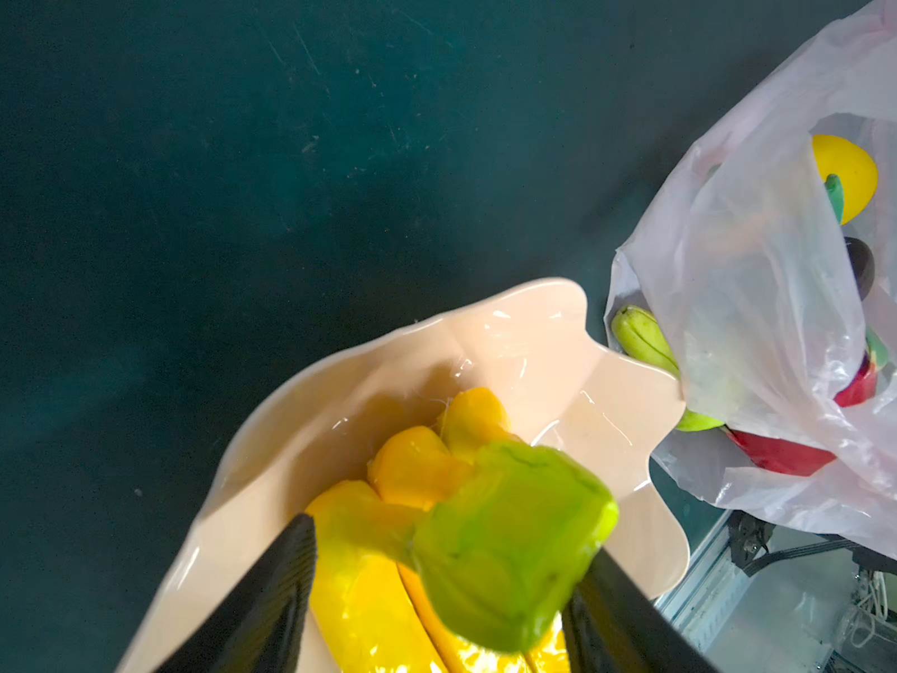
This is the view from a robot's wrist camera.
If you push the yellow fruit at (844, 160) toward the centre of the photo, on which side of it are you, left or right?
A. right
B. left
A
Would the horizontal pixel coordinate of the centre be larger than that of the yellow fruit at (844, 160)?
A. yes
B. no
B
